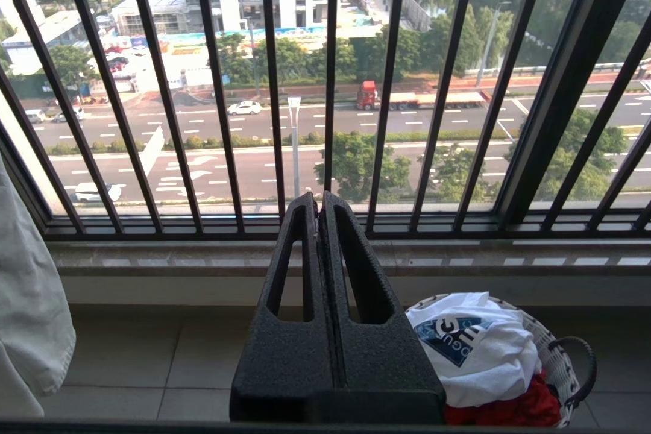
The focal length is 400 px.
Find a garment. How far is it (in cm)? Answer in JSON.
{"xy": [476, 339], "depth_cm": 77.1}
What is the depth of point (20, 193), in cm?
111.1
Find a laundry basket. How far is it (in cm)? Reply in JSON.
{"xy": [556, 362], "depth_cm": 84.4}
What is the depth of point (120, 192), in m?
1.166
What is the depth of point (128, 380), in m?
1.212
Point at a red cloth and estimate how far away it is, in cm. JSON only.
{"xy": [532, 410], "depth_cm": 74.6}
